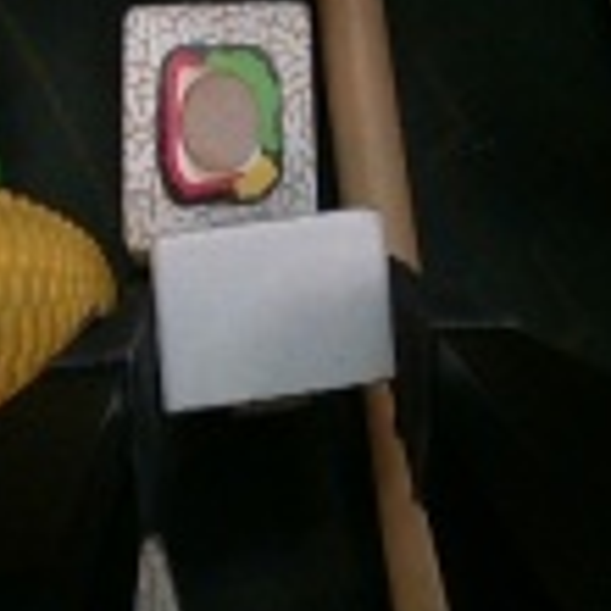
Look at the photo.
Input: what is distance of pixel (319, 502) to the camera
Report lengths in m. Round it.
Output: 0.19
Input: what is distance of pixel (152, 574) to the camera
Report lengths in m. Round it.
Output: 0.17
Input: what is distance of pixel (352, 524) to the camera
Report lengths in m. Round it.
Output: 0.19
